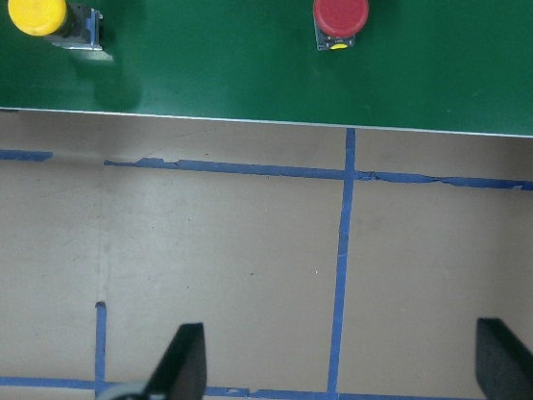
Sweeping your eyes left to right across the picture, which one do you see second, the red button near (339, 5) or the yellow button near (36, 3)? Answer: The red button
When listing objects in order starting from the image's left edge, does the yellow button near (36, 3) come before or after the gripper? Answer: Before
